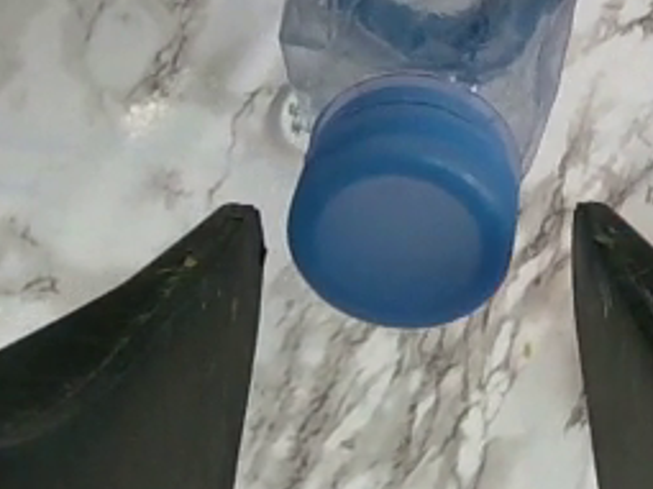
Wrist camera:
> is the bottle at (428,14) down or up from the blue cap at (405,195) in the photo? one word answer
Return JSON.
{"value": "up"}
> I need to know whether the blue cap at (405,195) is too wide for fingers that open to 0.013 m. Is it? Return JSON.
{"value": true}
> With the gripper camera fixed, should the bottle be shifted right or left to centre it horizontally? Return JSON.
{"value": "left"}
